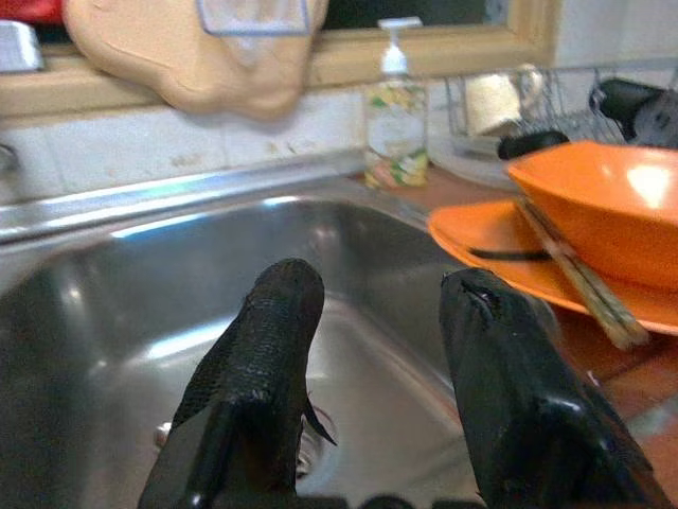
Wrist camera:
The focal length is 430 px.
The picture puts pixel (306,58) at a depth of 551 mm.
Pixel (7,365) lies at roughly 316 mm from the camera.
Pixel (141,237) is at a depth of 448 mm.
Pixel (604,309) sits 197 mm from the camera.
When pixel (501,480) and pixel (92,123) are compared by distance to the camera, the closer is pixel (501,480).
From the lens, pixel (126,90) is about 491 mm away.
